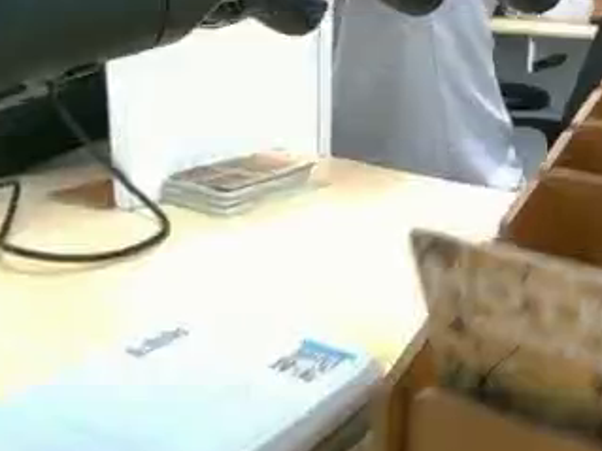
Q1. Looking at this photo, what's the depth of the point at <585, 157>?
A1. Approximately 0.205 meters.

Q2. At what distance from the camera does the point at <555, 204> appear?
A2. Approximately 0.197 meters.

Q3. 0.7 meters — is the point at <414, 310> closer than that to the camera? Write 1 for yes and 0 for no.
A3. 1

